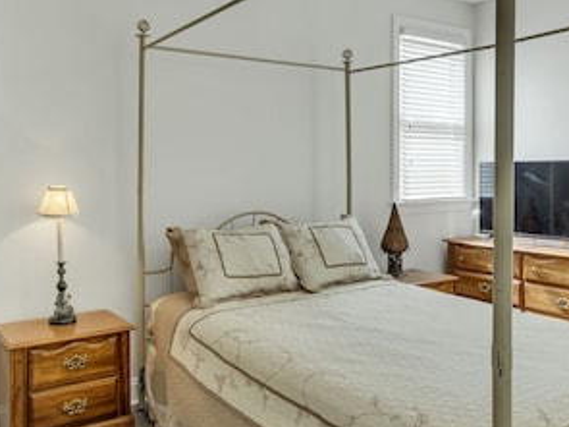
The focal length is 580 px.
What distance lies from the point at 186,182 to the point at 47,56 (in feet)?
3.63

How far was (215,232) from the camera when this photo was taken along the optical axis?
127 inches

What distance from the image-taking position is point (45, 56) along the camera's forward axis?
295 cm

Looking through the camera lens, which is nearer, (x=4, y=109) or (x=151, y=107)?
(x=4, y=109)

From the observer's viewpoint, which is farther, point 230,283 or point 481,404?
point 230,283

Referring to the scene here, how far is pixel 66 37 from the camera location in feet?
9.91

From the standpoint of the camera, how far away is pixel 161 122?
341cm

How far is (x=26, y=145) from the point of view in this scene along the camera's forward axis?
293 cm

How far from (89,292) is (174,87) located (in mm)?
1316

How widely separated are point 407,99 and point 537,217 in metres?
1.30

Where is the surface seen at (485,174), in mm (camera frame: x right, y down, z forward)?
(1677, -349, 5115)

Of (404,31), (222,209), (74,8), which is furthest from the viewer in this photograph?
(404,31)

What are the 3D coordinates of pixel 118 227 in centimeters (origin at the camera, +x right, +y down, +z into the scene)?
(-98, 7, 330)

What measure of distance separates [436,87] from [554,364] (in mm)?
3159

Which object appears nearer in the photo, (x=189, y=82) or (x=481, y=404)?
(x=481, y=404)

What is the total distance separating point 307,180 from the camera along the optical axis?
164 inches

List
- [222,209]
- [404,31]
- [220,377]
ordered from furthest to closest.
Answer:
[404,31], [222,209], [220,377]

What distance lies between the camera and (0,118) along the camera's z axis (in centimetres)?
284

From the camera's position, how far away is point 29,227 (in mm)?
2977

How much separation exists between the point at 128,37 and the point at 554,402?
8.88ft

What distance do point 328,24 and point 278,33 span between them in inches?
19.2

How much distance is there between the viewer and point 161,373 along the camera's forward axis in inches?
121

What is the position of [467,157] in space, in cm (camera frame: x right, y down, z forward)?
(157, -51, 520)
